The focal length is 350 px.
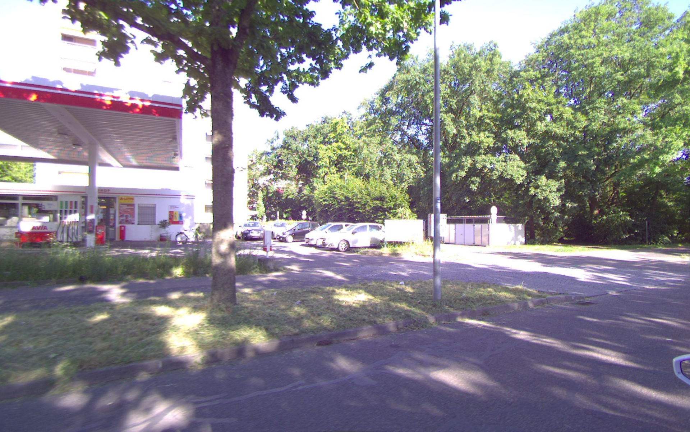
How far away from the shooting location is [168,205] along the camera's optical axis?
22811 millimetres

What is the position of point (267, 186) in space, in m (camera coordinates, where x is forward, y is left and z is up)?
(66.74, 15.07, 5.84)

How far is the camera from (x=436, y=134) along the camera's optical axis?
707 centimetres

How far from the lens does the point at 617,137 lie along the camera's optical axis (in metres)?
26.7

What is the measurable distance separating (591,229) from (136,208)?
36820 mm

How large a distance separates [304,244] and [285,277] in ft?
36.4

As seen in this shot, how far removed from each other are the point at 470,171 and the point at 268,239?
67.4ft

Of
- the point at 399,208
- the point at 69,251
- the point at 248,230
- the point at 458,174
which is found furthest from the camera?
the point at 458,174

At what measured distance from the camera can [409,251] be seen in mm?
16691

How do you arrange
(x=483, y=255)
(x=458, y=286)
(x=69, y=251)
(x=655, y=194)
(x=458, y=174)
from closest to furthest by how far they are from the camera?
(x=458, y=286) < (x=69, y=251) < (x=483, y=255) < (x=458, y=174) < (x=655, y=194)

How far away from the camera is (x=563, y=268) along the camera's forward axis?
41.6 feet

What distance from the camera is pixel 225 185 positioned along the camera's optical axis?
5.75 metres

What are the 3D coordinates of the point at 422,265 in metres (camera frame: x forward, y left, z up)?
(12.53, -2.65, -1.58)

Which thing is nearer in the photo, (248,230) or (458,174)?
(248,230)

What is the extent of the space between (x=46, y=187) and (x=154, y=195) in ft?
17.7

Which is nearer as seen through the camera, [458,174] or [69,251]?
[69,251]

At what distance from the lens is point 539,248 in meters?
21.5

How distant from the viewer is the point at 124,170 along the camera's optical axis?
38.0 meters

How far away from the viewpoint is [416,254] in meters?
16.1

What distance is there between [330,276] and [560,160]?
71.8 ft

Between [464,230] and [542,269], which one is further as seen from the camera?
[464,230]

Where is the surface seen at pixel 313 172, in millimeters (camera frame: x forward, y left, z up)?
(68520, 6627, 8524)

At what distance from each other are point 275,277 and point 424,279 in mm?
3908
